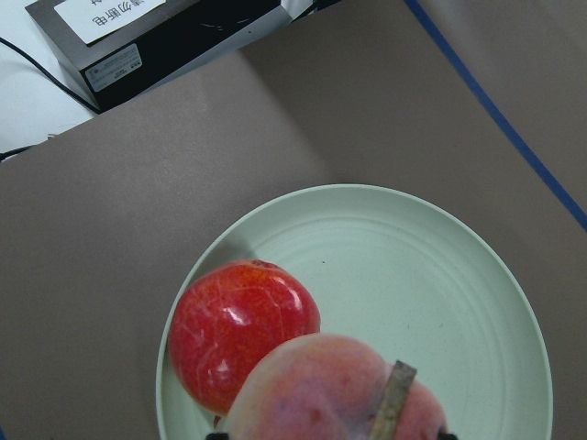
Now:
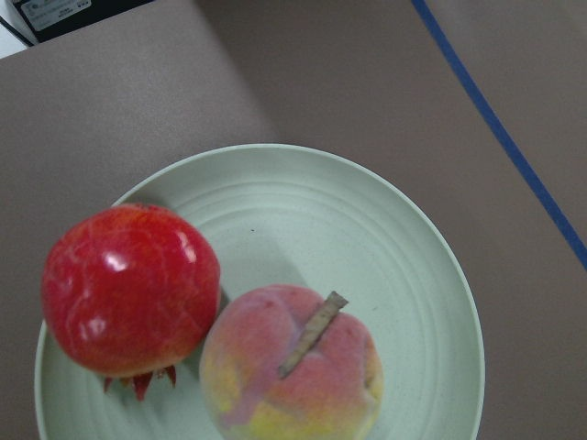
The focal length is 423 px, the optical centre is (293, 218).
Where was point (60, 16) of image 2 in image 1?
[115, 77]
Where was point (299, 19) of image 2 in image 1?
[340, 66]
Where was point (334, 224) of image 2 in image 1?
[395, 250]
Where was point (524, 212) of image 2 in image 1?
[561, 225]
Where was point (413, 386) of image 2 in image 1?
[483, 394]
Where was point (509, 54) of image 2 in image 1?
[529, 81]
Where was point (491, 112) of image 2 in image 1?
[520, 136]
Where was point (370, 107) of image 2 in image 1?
[412, 140]
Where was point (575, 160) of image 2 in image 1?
out of view
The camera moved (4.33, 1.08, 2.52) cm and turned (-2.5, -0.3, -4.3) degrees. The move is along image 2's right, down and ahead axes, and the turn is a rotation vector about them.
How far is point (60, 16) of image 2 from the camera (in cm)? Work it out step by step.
Same point in image 1: (115, 77)
Lens distortion: small
Without the rotation = (115, 77) rotated by (2.5, 0.3, 4.3) degrees = (127, 43)
Parallax in x = 127 − 60 = 67 px
Pixels from centre = 127 − 293 = -166 px
Depth = (focal length × move right − pixels from centre × move ahead) ÷ parallax = (423 × 4.33 − (-166) × 2.52) ÷ 67 = (1831.59 − (-418.32)) ÷ 67 = 2249.91 ÷ 67 = 33.6 cm
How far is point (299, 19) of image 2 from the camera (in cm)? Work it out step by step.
Same point in image 1: (340, 66)
Lens distortion: small
Without the rotation = (340, 66) rotated by (2.5, 0.3, 4.3) degrees = (355, 49)
Parallax in x = 355 − 299 = 56 px
Pixels from centre = 355 − 293 = 62 px
Depth = (focal length × move right − pixels from centre × move ahead) ÷ parallax = (423 × 4.33 − 62 × 2.52) ÷ 56 = (1831.59 − 156.24) ÷ 56 = 1675.35 ÷ 56 = 29.9 cm
